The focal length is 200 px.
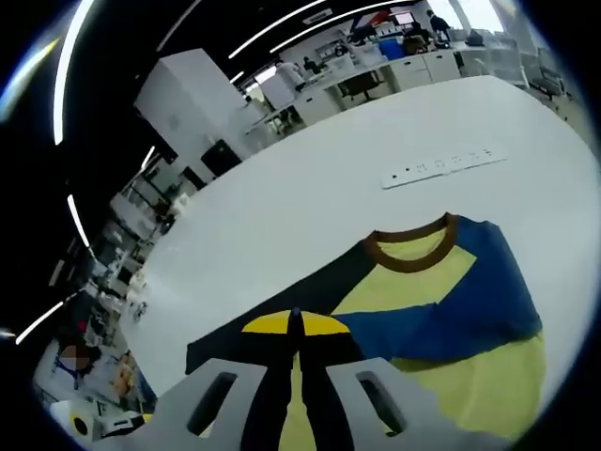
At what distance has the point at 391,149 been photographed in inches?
16.31

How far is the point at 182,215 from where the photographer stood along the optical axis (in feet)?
3.998

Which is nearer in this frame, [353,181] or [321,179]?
[353,181]

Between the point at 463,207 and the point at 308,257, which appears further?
the point at 308,257

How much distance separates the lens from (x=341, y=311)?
248 millimetres

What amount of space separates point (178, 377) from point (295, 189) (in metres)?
0.587

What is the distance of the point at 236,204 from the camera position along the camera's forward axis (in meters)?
0.717

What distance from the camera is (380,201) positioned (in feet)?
1.108

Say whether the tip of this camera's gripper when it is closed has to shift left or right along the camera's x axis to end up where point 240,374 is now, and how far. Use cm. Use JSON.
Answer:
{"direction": "left", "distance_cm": 3.0}

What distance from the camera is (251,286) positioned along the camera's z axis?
0.385m

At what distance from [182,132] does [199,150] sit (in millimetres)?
419

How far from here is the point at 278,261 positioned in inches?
15.29

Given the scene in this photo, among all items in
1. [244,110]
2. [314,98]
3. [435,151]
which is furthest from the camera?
[244,110]

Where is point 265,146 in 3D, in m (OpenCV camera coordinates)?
(-0.475, -1.229, 2.856)

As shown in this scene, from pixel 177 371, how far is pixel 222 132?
8.715 feet

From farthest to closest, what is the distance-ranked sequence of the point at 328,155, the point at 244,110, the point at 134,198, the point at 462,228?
the point at 134,198 → the point at 244,110 → the point at 328,155 → the point at 462,228

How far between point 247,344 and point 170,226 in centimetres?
149.1

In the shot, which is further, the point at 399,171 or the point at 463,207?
the point at 399,171

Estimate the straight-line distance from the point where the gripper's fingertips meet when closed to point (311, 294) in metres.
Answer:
0.172

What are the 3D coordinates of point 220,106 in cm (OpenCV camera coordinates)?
(-107.9, -169.8, 230.8)

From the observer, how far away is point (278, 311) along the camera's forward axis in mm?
305

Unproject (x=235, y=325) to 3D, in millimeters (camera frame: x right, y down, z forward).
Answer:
(-116, 189, 333)

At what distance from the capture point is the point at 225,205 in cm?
78.1

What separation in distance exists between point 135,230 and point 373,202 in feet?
19.422

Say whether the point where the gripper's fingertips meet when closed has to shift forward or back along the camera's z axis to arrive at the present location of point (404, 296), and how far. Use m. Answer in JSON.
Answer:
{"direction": "forward", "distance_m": 0.083}

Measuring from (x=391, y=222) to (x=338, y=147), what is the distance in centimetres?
35.8

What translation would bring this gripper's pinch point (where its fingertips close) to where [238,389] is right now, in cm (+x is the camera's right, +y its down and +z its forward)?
(-2.9, -0.5, -8.4)
